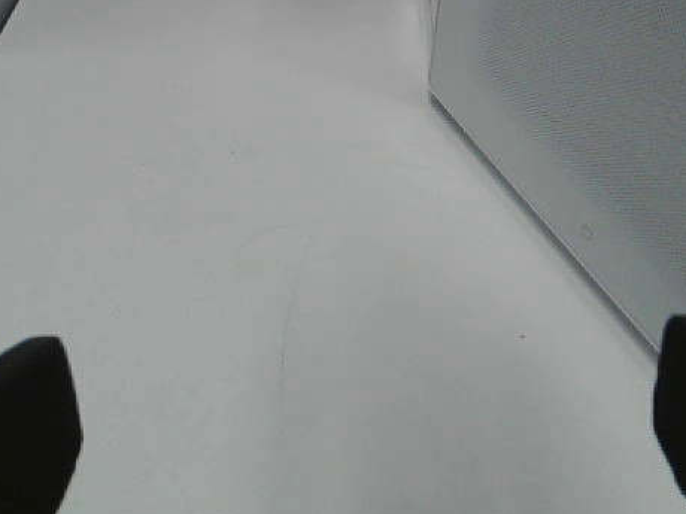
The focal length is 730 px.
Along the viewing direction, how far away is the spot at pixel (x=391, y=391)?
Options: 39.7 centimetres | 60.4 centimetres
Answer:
39.7 centimetres
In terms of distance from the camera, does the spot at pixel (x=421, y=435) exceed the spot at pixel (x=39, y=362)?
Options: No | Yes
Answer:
Yes
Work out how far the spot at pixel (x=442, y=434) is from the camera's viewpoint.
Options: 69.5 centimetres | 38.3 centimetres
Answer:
38.3 centimetres
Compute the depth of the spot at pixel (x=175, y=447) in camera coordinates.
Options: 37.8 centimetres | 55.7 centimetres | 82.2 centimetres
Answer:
37.8 centimetres
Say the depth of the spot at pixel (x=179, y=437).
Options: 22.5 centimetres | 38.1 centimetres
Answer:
38.1 centimetres
